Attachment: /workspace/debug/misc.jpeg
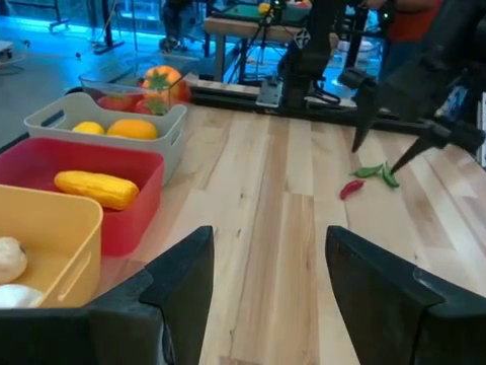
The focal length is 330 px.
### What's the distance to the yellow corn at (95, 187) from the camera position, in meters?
0.397 m

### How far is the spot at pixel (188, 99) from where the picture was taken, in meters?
0.695 m

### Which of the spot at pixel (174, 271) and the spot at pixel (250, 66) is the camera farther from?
The spot at pixel (250, 66)

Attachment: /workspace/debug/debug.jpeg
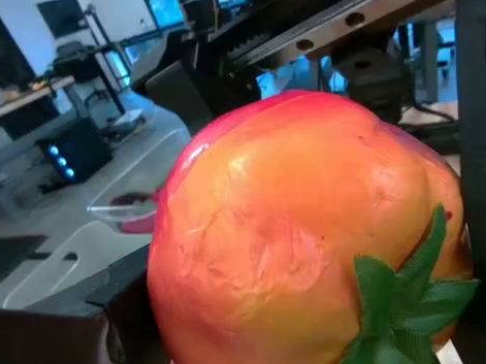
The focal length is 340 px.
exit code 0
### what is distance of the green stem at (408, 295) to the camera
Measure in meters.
0.058 m

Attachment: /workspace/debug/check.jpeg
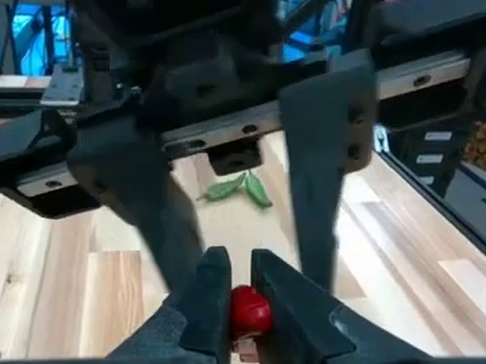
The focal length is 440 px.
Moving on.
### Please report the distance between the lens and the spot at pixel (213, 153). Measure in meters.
0.175 m

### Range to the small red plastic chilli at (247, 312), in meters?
0.085 m

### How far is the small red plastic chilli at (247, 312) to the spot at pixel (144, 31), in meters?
0.097 m

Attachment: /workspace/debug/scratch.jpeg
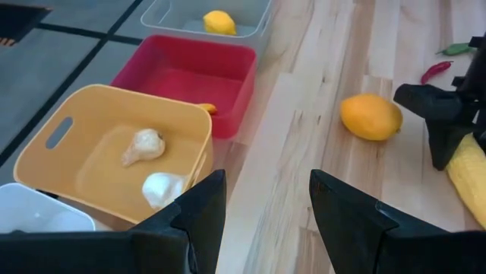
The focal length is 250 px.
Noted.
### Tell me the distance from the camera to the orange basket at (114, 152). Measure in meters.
0.358 m

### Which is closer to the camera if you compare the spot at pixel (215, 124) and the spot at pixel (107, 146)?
The spot at pixel (215, 124)

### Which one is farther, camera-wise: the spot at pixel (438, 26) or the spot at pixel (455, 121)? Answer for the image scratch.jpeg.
The spot at pixel (438, 26)

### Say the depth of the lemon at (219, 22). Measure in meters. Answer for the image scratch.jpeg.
0.423 m

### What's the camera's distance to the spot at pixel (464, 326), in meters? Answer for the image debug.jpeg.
0.076 m

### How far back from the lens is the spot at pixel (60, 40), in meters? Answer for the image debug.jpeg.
3.977 m

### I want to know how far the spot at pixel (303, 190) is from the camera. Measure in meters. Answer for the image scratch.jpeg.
0.309 m

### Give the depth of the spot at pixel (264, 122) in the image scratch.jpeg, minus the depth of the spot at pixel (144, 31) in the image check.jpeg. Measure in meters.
0.226 m

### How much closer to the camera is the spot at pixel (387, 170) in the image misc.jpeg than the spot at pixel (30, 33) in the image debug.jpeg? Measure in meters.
3.237 m

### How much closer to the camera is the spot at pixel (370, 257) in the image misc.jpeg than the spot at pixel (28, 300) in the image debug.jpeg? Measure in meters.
0.303 m

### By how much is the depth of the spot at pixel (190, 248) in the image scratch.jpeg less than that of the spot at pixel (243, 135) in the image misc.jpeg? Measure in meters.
0.570 m

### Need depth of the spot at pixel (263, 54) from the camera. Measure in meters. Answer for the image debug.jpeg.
0.128 m

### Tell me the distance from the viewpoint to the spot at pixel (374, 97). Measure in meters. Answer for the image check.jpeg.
0.138 m

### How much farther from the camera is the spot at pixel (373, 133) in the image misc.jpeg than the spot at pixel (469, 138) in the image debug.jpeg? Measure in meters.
0.628 m

